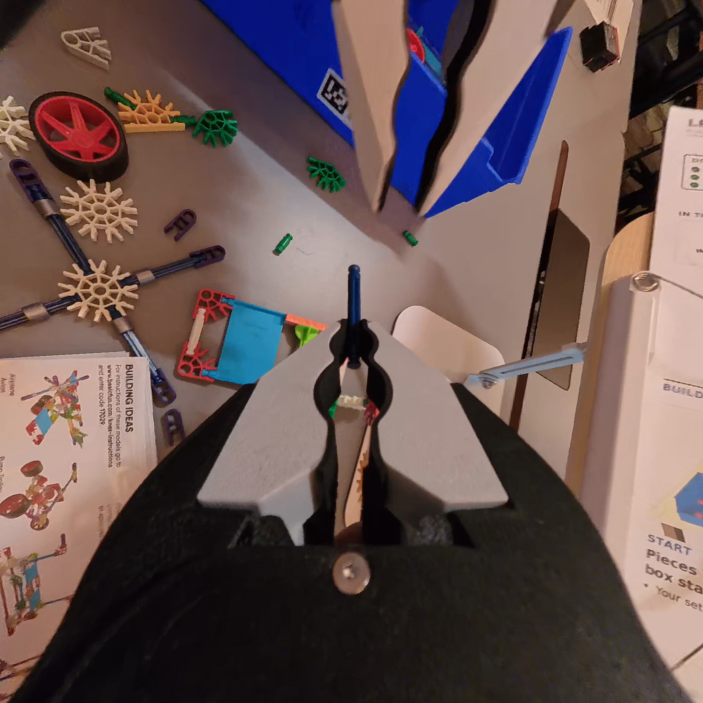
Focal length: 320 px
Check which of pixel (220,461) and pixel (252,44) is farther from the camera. pixel (252,44)
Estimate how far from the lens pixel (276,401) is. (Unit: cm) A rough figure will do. 9 centimetres
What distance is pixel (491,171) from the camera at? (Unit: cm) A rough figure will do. 25 centimetres
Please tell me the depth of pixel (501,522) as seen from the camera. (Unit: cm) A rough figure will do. 6 centimetres
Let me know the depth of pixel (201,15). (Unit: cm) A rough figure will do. 24 centimetres
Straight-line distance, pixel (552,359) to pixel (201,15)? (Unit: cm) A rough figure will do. 37 centimetres
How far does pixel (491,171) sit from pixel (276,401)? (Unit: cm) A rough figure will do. 26 centimetres
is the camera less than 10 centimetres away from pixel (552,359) no
